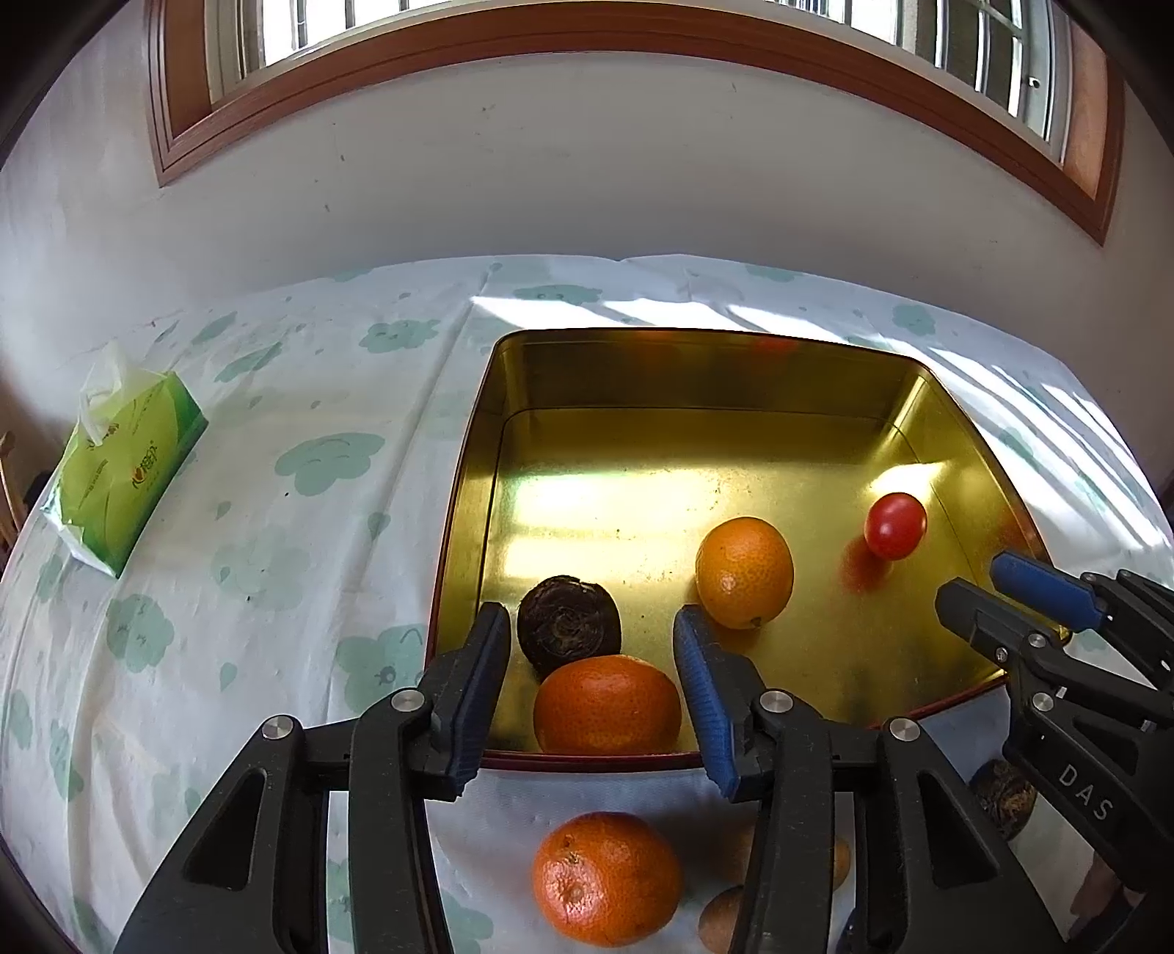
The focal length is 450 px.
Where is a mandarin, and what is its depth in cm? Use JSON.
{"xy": [607, 705], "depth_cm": 10.6}
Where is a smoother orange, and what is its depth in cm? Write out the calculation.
Location: (745, 573)
Opposite edges: (744, 516), (744, 630)
Apparent span = 630 − 516 = 114 px
Real span ≈ 3.9 cm
Depth = focal length × real span / apparent span = 450 × 3.9 / 114 = 15.4 cm
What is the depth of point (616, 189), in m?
0.428
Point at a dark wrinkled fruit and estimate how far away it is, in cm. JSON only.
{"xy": [569, 624], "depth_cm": 13.5}
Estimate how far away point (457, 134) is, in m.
0.375
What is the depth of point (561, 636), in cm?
13.4
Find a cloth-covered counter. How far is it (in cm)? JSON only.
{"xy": [243, 558], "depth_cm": 17.2}
